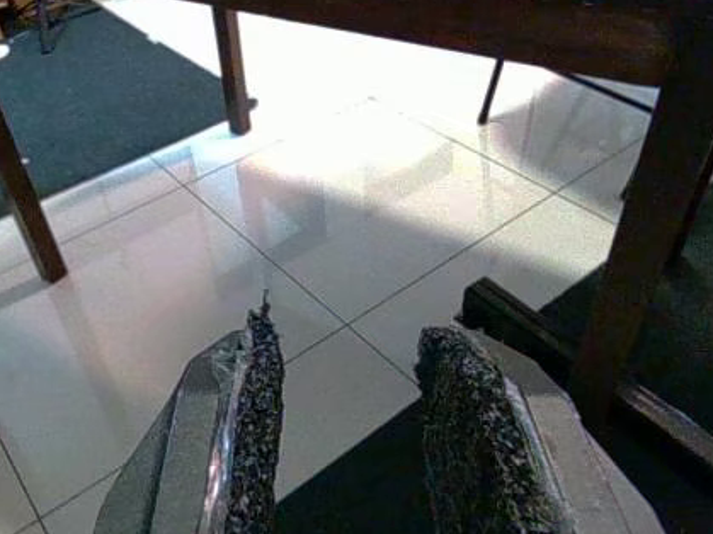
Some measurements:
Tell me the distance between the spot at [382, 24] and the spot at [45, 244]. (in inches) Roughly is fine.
Approximately 32 inches.

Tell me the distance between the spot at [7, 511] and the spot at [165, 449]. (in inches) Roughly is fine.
Approximately 38 inches.

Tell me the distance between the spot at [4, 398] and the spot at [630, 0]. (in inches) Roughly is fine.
Approximately 38 inches.

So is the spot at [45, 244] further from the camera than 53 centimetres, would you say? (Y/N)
Y.

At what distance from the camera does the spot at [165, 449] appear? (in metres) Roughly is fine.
Approximately 0.08 metres.

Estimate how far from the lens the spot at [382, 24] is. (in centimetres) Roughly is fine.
Approximately 55 centimetres.

